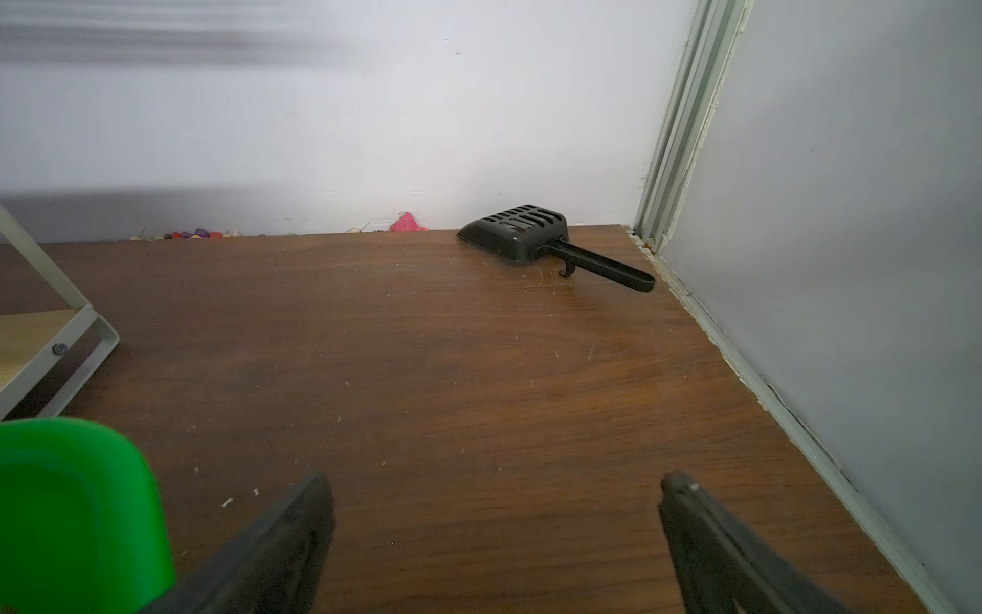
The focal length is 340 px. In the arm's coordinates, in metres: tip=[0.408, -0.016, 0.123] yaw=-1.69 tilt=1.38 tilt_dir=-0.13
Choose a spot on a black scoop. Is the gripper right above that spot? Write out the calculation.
Black scoop: pixel (536, 242)
Spot straight below the gripper: (488, 613)
Error right in the image ≈ 0.046 m
Error up in the image ≈ 0.286 m
Image right, in the arm's axes = (cos(yaw), sin(yaw)) = (cos(-1.69), sin(-1.69)) = (-0.119, -0.993)
Image up, in the arm's axes = (-sin(yaw), cos(yaw)) = (0.993, -0.119)
Move = error right × image right + error up × image up = 0.046 × (-0.119, -0.993) + 0.286 × (0.993, -0.119) = (0.279, -0.080) m
Target = tip + move = (0.408, -0.016) + (0.279, -0.080) = (0.687, -0.096) m
Distance to move = √(0.279² + (-0.080)²) = 0.290 m
Lined up (within 0.02 m)? 0.290 ≥ 0.02, so no
